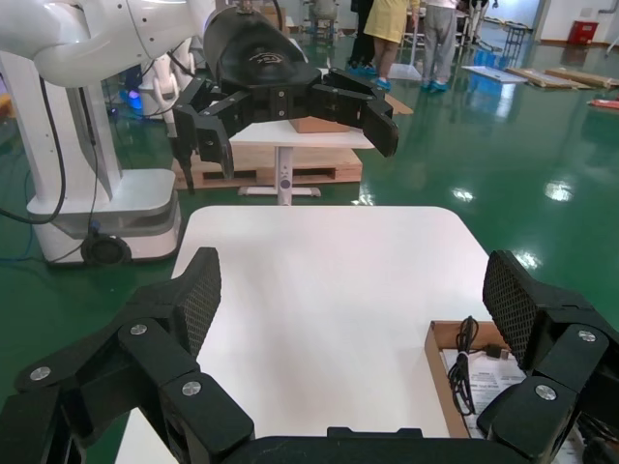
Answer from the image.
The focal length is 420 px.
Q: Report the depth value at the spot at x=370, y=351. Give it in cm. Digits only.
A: 60.2
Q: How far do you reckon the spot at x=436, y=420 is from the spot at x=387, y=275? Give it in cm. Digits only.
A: 27.9
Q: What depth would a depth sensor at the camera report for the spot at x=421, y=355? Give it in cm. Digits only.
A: 59.4
